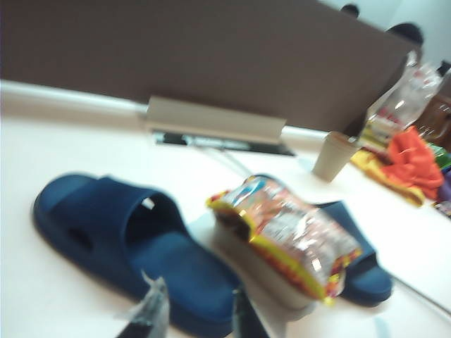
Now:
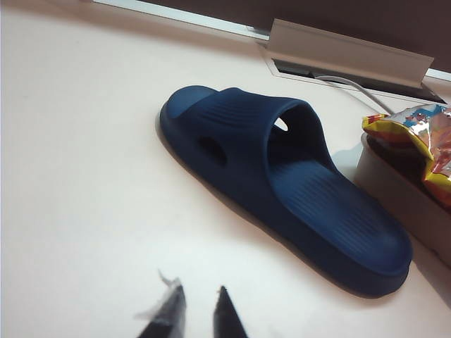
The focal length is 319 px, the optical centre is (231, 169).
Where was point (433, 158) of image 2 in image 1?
[256, 224]
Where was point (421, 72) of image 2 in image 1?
[277, 131]
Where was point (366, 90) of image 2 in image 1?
[231, 152]
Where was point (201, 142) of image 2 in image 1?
[72, 232]
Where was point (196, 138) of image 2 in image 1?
[67, 229]
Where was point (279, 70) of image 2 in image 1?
[157, 141]
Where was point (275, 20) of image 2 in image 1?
[152, 95]
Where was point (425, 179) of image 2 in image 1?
[250, 240]
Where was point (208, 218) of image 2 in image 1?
[80, 300]
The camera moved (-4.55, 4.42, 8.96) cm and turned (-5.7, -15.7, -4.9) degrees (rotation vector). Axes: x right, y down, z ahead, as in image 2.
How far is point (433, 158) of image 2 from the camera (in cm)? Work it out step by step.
In image 1: (256, 224)
Lens distortion: small
With the camera's turn undone = (256, 224) rotated by (5.7, 15.7, 4.9) degrees = (343, 200)
Parallax in x = 343 - 433 = -90 px
Pixels from centre = 343 - 231 = 112 px
Depth = (focal length * move right - pixels from centre * move ahead) / parallax = (319 * (-4.55) - 112 * 8.96) / (-90) = (-1451.45 - 1003.52) / (-90) = -2454.97 / (-90) = 27.3 cm
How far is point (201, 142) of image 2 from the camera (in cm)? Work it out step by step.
In image 1: (72, 232)
Lens distortion: small
With the camera's turn undone = (72, 232) rotated by (5.7, 15.7, 4.9) degrees = (168, 186)
Parallax in y = 186 - 142 = 44 px
Pixels from centre = 186 - 169 = 17 px
Depth = (focal length * move down - pixels from centre * move ahead) / parallax = (319 * 4.42 - 17 * 8.96) / 44 = (1409.98 - 152.32) / 44 = 1257.66 / 44 = 28.6 cm
